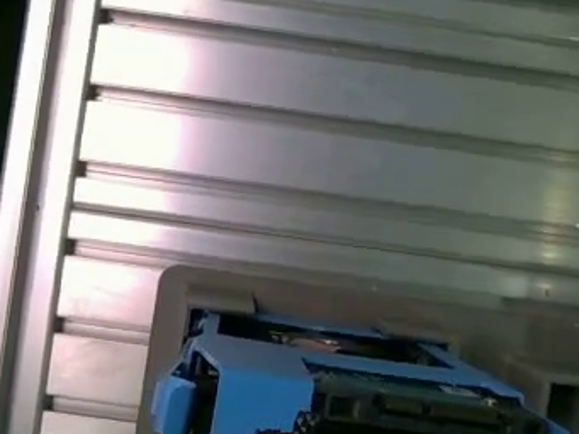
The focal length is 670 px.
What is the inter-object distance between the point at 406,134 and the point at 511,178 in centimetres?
5.9

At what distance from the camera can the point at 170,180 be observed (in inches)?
13.42

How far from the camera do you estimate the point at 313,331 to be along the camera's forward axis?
30.4cm

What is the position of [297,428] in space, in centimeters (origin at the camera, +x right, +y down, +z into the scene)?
(0.2, 5.3, 16.9)

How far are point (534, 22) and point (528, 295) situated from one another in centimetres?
14.2

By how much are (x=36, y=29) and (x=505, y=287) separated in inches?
10.80

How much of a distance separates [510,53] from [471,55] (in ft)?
0.067

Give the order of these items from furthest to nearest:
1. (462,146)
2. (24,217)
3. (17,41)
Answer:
(17,41), (462,146), (24,217)

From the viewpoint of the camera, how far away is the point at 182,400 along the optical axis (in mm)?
178

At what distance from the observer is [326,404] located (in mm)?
191

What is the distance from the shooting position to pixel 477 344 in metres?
0.348

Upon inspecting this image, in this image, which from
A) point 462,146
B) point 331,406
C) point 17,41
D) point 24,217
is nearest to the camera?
point 331,406

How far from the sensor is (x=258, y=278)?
0.339 m

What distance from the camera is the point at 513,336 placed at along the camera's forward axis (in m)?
0.350

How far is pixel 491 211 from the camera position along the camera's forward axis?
1.159 ft

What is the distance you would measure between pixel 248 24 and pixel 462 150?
12.8 centimetres

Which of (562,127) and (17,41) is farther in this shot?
(17,41)

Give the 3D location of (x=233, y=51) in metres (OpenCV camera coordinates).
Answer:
(-0.029, -0.085, 0.341)

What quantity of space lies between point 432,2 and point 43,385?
28.0 centimetres

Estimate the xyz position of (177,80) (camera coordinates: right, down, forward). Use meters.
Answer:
(-0.057, -0.070, 0.339)

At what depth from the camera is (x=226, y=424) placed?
183mm

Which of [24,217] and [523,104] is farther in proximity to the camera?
[523,104]
